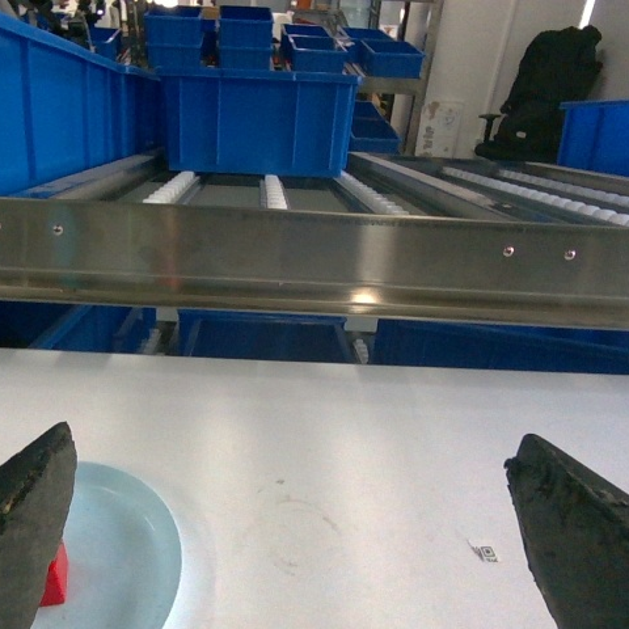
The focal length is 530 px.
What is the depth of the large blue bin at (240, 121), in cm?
94.1
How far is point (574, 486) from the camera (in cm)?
8.2
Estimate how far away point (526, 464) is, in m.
0.10
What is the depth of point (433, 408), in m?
0.54
